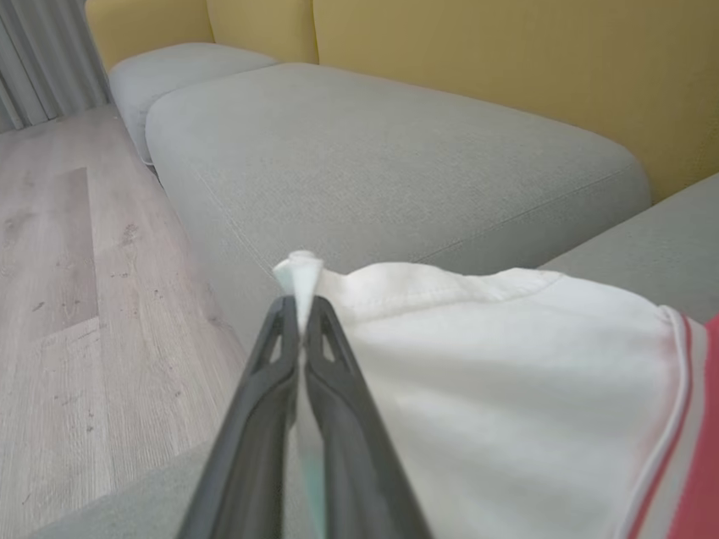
distance from camera to point x=572, y=92? Give it in mm. Roughly is fine. 699 mm
distance from camera to point x=52, y=446? Give it in mm. Roughly is fine. 632 mm
distance from camera to point x=223, y=31? Give it in mm. Roughly is fine. 2004 mm
distance from camera to point x=542, y=207? Give it in mm. Roughly is fine. 508 mm
distance from camera to point x=220, y=274? Give it in mm. Roughly is fine. 578 mm
distance from camera to point x=242, y=446? Give it in mm. Roughly is fine. 63 mm
